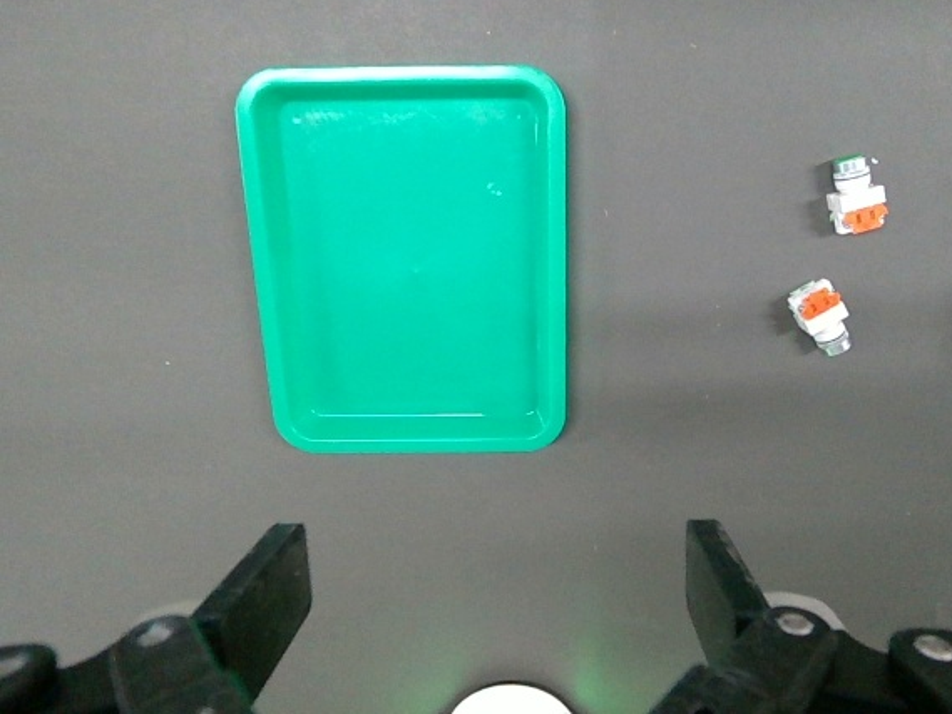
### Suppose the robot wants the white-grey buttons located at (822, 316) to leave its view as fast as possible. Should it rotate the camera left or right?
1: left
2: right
1

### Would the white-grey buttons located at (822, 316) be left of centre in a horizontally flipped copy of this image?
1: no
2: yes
2

